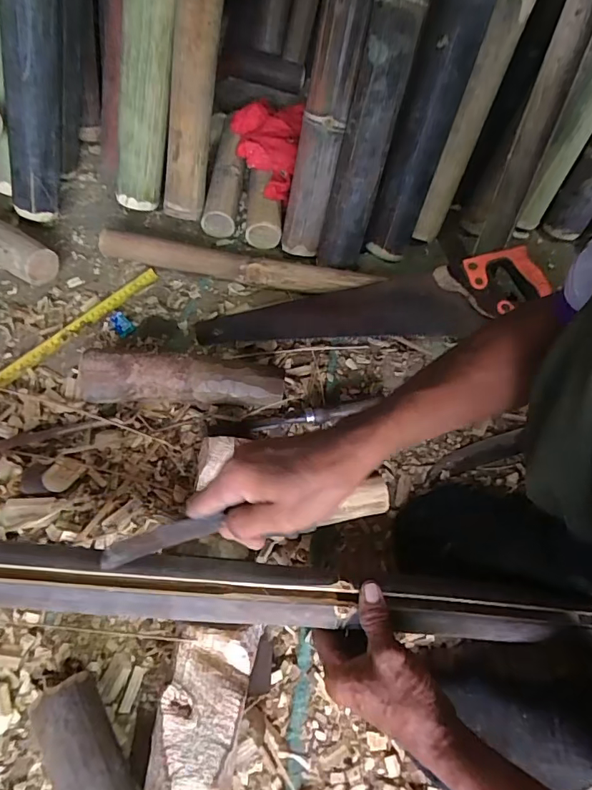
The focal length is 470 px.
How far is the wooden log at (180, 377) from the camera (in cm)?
60.2
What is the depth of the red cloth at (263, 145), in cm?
79.9
